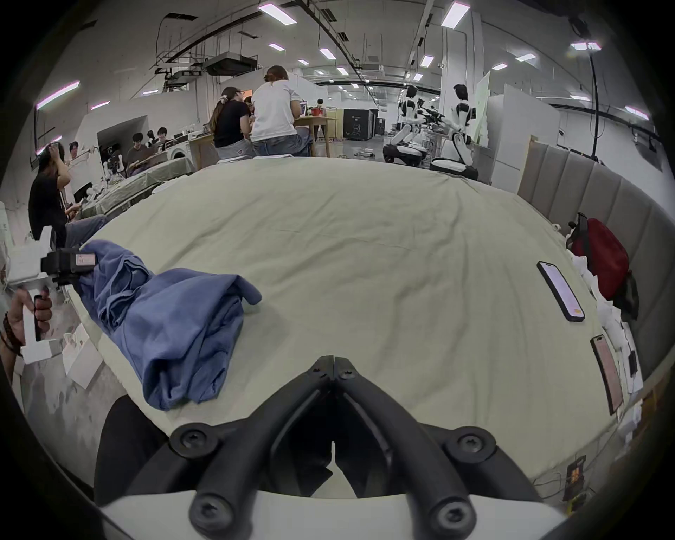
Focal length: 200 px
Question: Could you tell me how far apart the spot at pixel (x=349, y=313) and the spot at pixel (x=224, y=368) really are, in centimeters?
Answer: 14.2cm

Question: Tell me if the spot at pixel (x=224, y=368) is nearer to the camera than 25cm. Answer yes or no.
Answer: Yes

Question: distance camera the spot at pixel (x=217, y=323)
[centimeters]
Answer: 17.4cm

